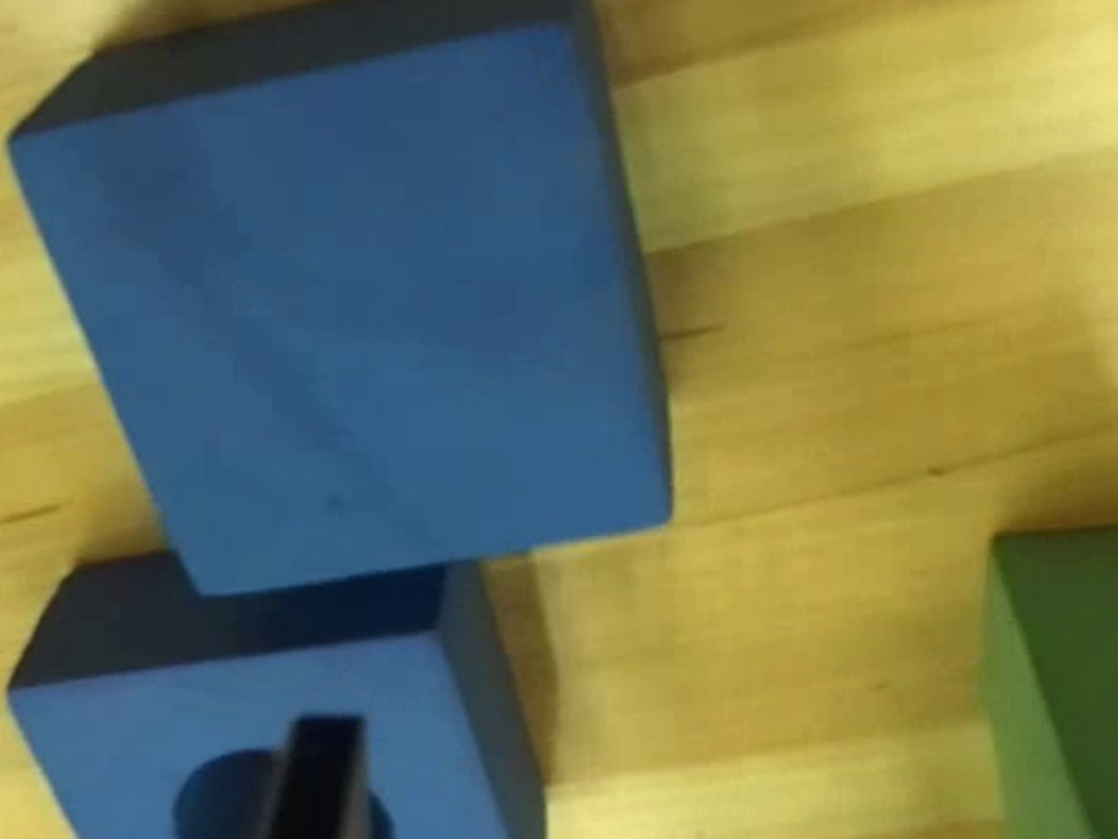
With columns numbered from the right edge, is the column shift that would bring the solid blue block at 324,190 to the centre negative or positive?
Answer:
negative
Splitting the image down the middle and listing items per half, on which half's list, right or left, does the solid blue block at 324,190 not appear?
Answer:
right
